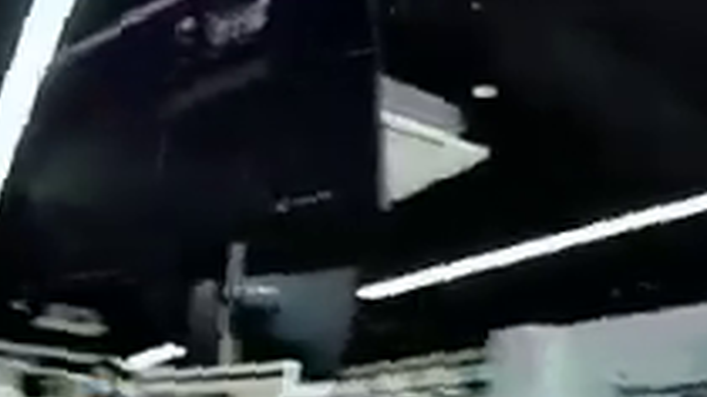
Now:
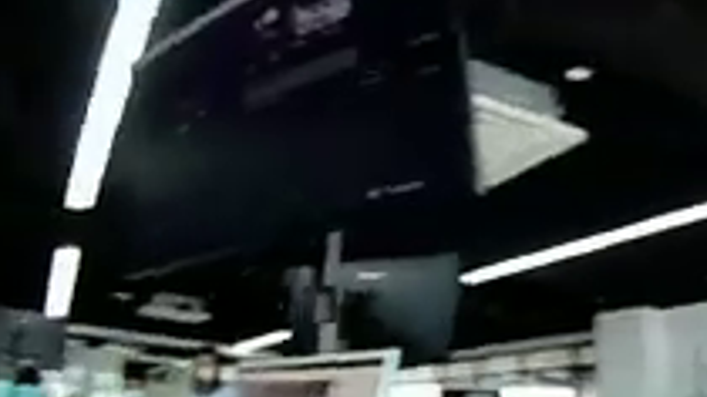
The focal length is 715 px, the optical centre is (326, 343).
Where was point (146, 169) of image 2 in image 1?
[52, 177]
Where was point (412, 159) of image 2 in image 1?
[321, 172]
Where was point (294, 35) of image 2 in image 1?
[210, 44]
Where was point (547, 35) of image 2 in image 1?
[453, 53]
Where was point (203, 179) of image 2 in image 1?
[110, 188]
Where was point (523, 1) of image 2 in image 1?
[432, 20]
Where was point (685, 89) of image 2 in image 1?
[588, 111]
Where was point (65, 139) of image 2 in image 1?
out of view
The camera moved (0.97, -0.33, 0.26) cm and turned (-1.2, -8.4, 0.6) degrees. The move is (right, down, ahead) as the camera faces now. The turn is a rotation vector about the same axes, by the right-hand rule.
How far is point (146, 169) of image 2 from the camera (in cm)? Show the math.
In image 1: (52, 177)
Lens distortion: too large to triangulate
Depth by eye: about 98.8 cm
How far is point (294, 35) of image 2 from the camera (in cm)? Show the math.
In image 1: (210, 44)
Lens distortion: too large to triangulate
Depth by eye: about 77.8 cm
